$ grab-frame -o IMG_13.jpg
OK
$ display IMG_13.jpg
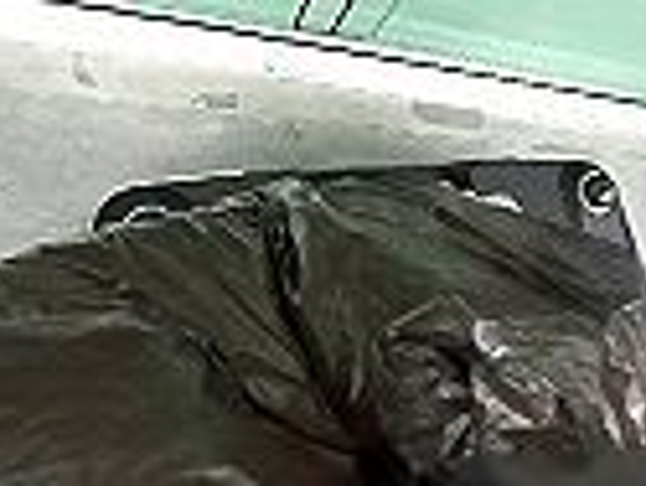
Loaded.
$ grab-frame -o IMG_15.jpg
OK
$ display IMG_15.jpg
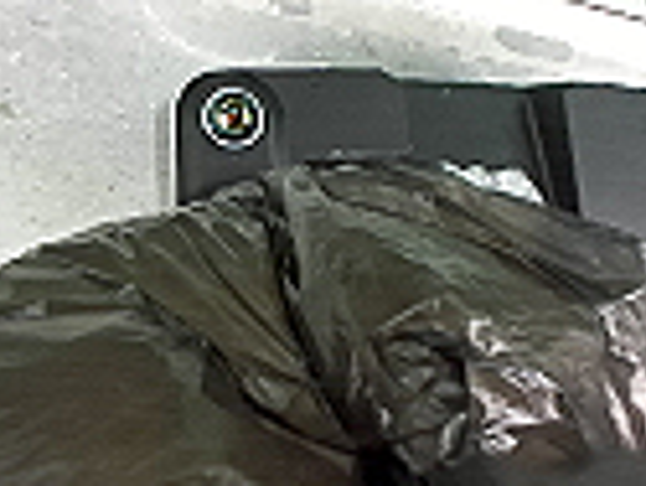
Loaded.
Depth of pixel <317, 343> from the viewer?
123 millimetres, roughly.

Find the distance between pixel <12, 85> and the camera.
Close to 655 millimetres.

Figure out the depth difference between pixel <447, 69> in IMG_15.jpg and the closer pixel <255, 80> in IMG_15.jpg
Depth difference is 367 millimetres.

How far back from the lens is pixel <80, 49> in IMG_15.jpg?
About 673 millimetres from the camera.

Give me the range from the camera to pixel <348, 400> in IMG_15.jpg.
It's 118 millimetres away.

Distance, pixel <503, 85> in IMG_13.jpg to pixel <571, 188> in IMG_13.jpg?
Roughly 424 millimetres.

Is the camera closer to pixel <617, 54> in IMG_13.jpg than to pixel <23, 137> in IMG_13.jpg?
No

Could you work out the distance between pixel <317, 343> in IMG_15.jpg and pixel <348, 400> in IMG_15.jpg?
Straight line: 16 millimetres.

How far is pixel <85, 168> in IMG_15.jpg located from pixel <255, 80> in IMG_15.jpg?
Looks like 363 millimetres.

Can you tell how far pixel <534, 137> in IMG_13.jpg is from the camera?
Approximately 985 millimetres.

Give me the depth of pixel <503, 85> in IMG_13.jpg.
The depth is 948 millimetres.

